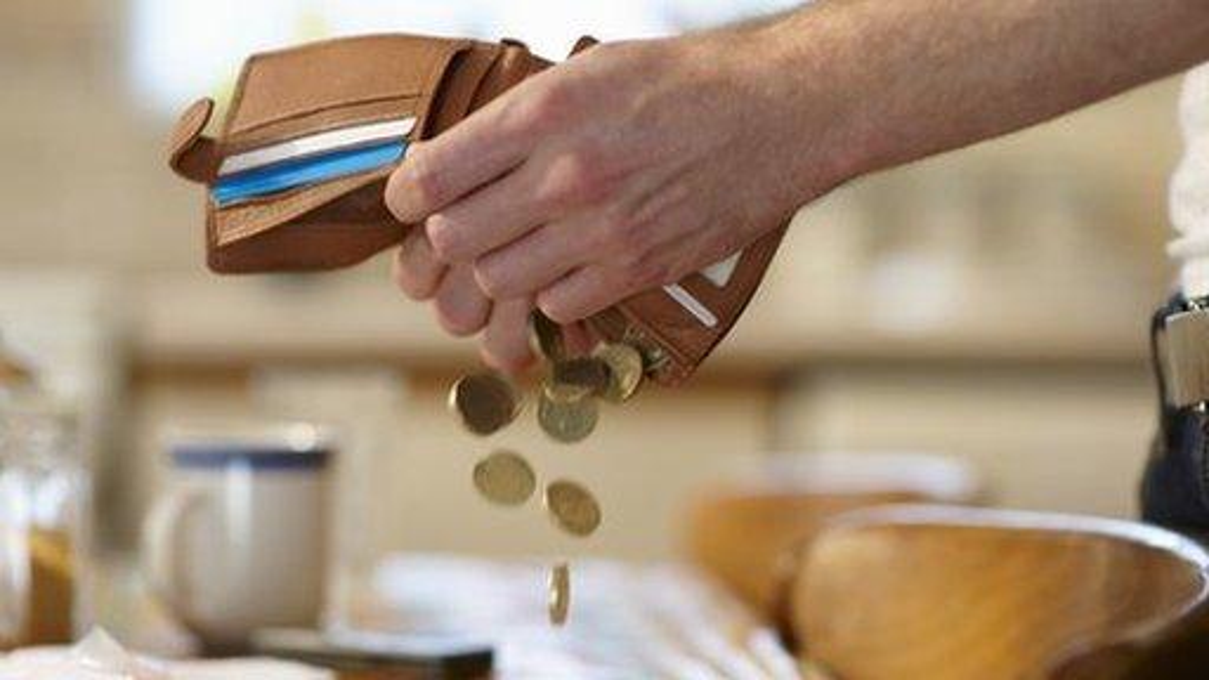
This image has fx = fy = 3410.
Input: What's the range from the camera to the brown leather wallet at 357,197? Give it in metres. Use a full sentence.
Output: In this image, the depth of the brown leather wallet at 357,197 is roughly 1.20 m.
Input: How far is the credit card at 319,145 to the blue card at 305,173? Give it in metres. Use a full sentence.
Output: The actual distance between the credit card at 319,145 and the blue card at 305,173 is close to 0.01 m.
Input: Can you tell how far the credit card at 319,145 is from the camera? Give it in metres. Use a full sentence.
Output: The credit card at 319,145 lies at roughly 1.20 m from the camera.
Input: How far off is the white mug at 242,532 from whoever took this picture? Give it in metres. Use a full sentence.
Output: Seen from the camera, the white mug at 242,532 lies at a depth of 1.52 m.
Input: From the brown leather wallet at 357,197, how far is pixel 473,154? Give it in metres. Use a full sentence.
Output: Between the brown leather wallet at 357,197 and pixel 473,154, the distance is 0.07 m.
